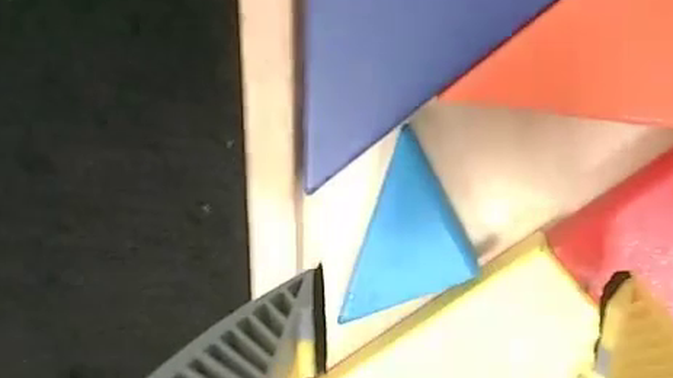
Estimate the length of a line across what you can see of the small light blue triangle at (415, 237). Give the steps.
Real size ≈ 2.4 cm
Edges: (369, 222), (477, 258)
Size in pixels = √((477 − 369)² + (258 − 222)²) = 114 px
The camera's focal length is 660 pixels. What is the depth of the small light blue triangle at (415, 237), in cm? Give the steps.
Distance from the camera = focal length × real size ÷ size in pixels = 660 × 2.4 ÷ 114 = 13.9 cm
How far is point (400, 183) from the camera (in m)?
0.134
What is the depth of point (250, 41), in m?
0.132
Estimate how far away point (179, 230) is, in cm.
15.6
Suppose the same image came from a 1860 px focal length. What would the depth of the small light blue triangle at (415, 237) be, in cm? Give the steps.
Distance from the camera = focal length × real size ÷ size in pixels = 1860 × 2.4 ÷ 114 = 39.2 cm
